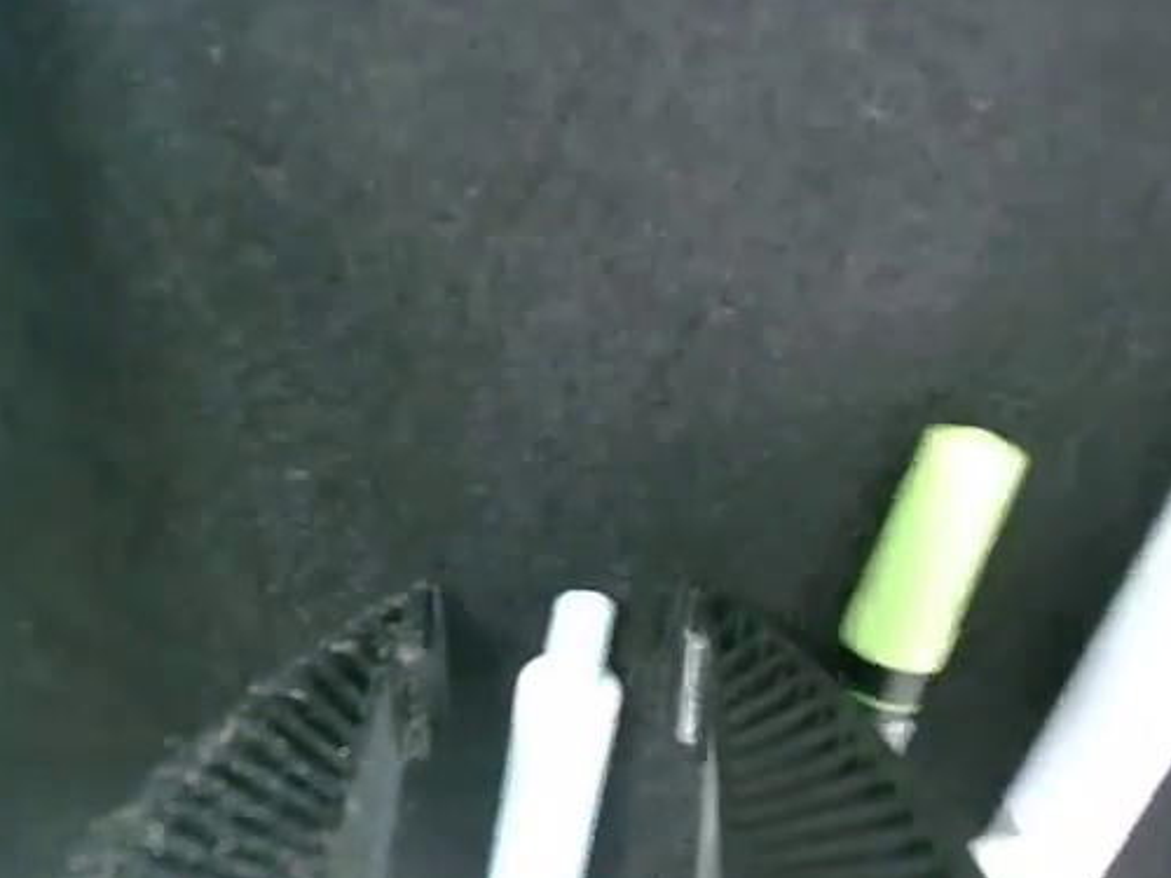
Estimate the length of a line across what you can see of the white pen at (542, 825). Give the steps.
Actual span ≈ 1.2 cm
Endpoints: (497, 819), (594, 834)
Span in pixels = √((594 - 497)² + (834 - 819)²) = 98 px
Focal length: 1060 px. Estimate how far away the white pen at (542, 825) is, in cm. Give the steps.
Depth = focal length × actual span / span in pixels = 1060 × 1.2 / 98 = 13.0 cm
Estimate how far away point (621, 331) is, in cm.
11.4
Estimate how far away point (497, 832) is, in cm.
13.8
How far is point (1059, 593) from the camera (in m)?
0.124
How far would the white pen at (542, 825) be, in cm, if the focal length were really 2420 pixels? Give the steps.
Depth = focal length × actual span / span in pixels = 2420 × 1.2 / 98 = 29.6 cm
